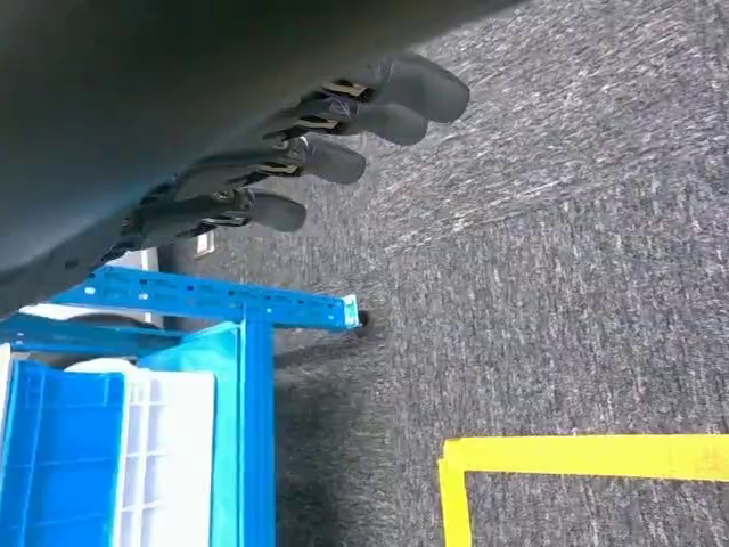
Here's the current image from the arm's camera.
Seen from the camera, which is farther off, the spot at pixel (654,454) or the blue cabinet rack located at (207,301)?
The blue cabinet rack located at (207,301)
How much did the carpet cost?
I can't tell the carpet's price from a photo.
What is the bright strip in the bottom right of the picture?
Yellow tape
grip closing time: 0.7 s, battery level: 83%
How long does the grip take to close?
The grip takes 0.7 s to close.
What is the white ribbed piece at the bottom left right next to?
A blue ribbed piece
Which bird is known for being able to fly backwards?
The hummingbird
